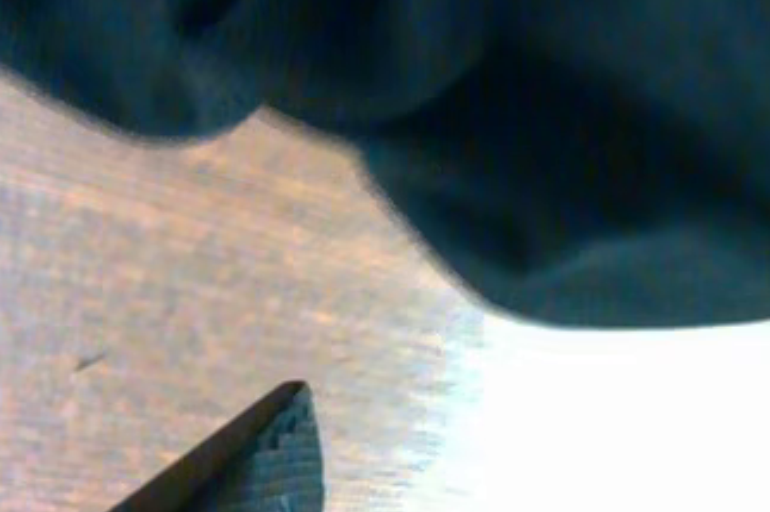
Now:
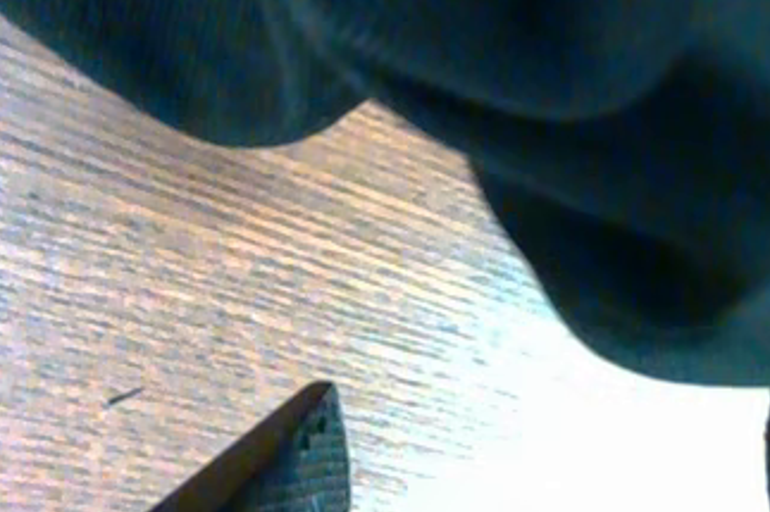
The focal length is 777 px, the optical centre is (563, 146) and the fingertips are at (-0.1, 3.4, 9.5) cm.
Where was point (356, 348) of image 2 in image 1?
[290, 314]
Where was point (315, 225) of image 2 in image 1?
[245, 210]
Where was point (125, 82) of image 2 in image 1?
[67, 99]
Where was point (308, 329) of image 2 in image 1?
[247, 299]
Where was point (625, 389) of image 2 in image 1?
[534, 337]
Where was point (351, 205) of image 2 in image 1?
[275, 193]
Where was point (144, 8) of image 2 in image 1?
[77, 30]
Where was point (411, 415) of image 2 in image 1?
[345, 370]
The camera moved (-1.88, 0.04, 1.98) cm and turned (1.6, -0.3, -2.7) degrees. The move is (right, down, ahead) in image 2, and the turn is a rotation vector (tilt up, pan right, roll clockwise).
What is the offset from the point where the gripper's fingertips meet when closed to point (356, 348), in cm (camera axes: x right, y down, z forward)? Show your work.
Same point in image 1: (290, 314)
Lens distortion: small
Without the rotation = (290, 314) rotated by (-1.6, 0.3, 2.7) degrees = (285, 323)
Parallax in x = 285 − 356 = -71 px
Pixels from centre = 285 − 563 = -278 px
Depth = (focal length × move right − pixels from centre × move ahead) / parallax = (777 × (-1.88) − (-278) × 1.98) / (-71) = (-1460.76 − (-550.44)) / (-71) = -910.32 / (-71) = 12.8 cm
Right of the camera = (x − centre x) × depth / focal length = (356 − 563) × 12.8 / 777 = -3.4 cm
Down from the camera = (y − centre y) × depth / focal length = (348 − 146) × 12.8 / 777 = 3.3 cm
Offset = (right, down, depth) − fingertips = (-3.4, 3.3, 12.8) − (-0.1, 3.4, 9.5) = (-3.3, -0.1, 3.3) cm
Between the fingers? no
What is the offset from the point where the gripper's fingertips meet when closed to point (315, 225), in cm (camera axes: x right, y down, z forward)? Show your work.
Same point in image 1: (245, 210)
Lens distortion: small
Without the rotation = (245, 210) rotated by (-1.6, 0.3, 2.7) degrees = (246, 217)
Parallax in x = 246 − 315 = -69 px
Pixels from centre = 246 − 563 = -317 px
Depth = (focal length × move right − pixels from centre × move ahead) / parallax = (777 × (-1.88) − (-317) × 1.98) / (-69) = (-1460.76 − (-627.66)) / (-69) = -833.1 / (-69) = 12.1 cm
Right of the camera = (x − centre x) × depth / focal length = (315 − 563) × 12.1 / 777 = -3.9 cm
Down from the camera = (y − centre y) × depth / focal length = (225 − 146) × 12.1 / 777 = 1.2 cm
Offset = (right, down, depth) − fingertips = (-3.9, 1.2, 12.1) − (-0.1, 3.4, 9.5) = (-3.8, -2.2, 2.6) cm
Between the fingers? no
